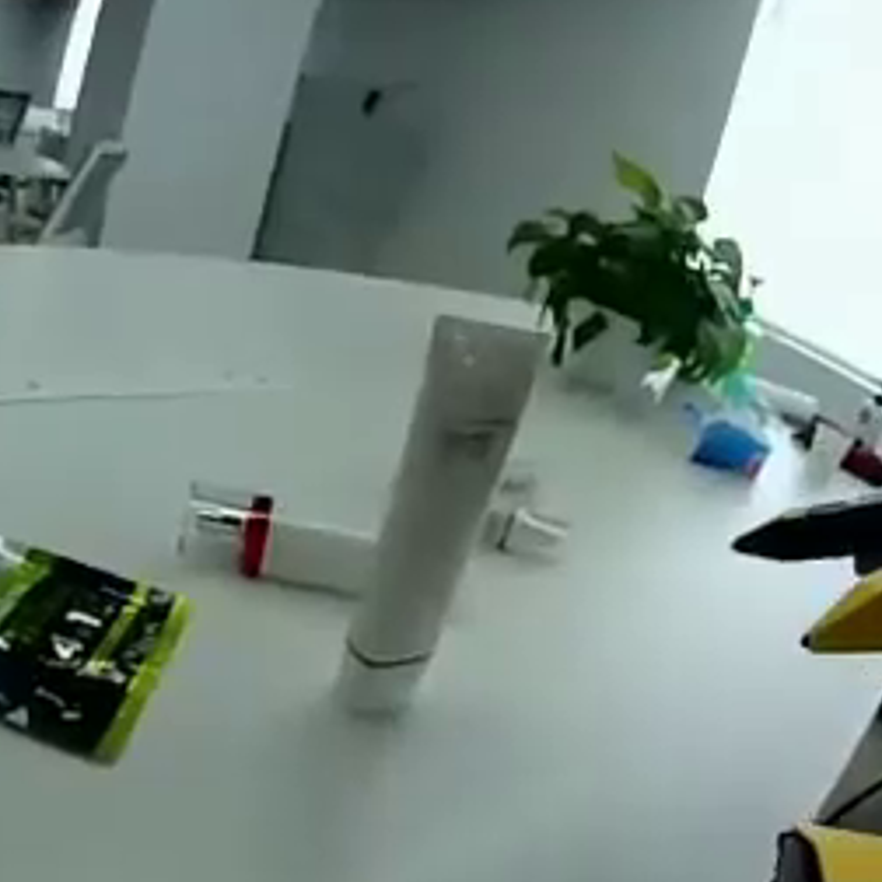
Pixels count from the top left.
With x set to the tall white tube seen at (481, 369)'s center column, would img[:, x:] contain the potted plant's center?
yes
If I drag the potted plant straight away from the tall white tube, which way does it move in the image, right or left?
right
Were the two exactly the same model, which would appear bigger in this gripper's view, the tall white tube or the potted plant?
the tall white tube
